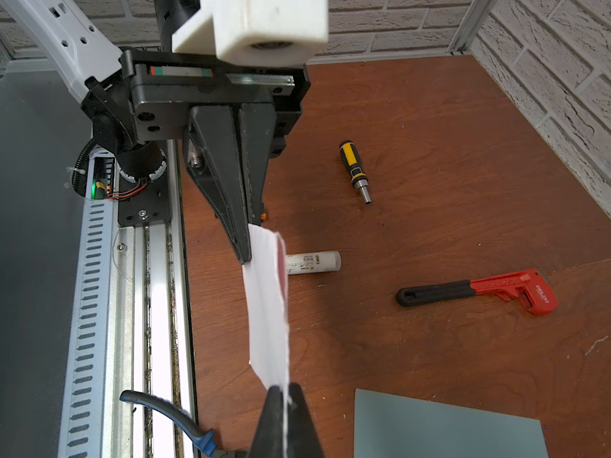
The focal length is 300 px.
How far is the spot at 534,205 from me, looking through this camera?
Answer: roughly 54.8 cm
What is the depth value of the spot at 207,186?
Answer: roughly 18.2 cm
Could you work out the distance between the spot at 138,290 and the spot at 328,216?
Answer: roughly 28.5 cm
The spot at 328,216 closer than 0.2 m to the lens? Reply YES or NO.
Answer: NO
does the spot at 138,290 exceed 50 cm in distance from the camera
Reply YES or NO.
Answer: NO
